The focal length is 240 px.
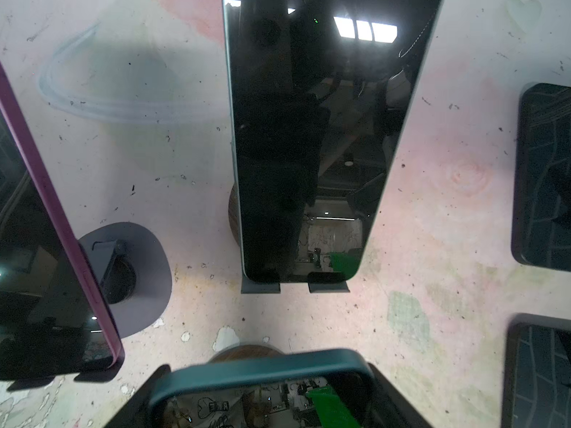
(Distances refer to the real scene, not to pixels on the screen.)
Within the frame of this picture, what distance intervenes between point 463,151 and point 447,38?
0.325 feet

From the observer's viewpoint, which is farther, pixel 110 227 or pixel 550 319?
pixel 550 319

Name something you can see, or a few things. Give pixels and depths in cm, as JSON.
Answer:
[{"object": "grey stand", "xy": [140, 274], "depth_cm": 18.1}, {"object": "purple-cased phone", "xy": [1, 221], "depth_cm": 8.5}]

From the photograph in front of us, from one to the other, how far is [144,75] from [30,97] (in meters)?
0.10

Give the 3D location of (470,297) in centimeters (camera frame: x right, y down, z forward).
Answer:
(15.1, 6.6, 21.2)

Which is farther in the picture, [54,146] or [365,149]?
[54,146]

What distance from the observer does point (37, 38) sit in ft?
0.67

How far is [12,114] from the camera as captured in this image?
7.8 centimetres

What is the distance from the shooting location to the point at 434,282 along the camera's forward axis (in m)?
0.21

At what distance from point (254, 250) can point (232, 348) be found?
0.305ft

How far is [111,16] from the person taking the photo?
214mm

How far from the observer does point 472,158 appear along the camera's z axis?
232 mm

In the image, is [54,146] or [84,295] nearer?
[84,295]

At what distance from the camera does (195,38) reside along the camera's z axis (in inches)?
8.64

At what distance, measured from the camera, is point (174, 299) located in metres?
0.18

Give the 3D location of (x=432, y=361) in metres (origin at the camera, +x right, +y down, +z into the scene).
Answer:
(0.117, 0.112, 0.199)

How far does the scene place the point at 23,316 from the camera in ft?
0.33

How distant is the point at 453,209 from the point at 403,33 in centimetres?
17.5
